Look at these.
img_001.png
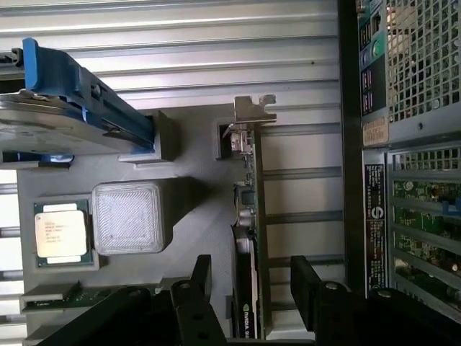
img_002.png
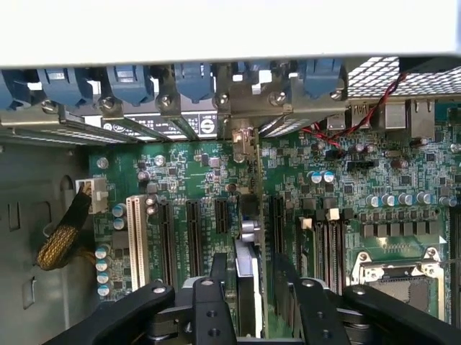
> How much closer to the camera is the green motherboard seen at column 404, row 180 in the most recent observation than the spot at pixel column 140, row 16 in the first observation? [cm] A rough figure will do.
4 cm.
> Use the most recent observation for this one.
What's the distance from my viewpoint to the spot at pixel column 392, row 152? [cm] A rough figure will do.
22 cm.
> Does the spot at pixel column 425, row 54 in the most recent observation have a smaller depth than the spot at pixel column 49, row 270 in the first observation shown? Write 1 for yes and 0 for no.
1
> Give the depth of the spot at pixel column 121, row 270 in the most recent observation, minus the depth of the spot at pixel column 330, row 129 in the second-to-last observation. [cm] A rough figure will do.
-4 cm.
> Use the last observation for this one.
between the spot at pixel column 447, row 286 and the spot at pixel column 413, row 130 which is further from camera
The spot at pixel column 447, row 286.
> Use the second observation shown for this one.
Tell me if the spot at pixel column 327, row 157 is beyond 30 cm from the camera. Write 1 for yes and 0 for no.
0
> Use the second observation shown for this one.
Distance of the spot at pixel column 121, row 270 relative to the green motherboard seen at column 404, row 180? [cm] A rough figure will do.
23 cm.
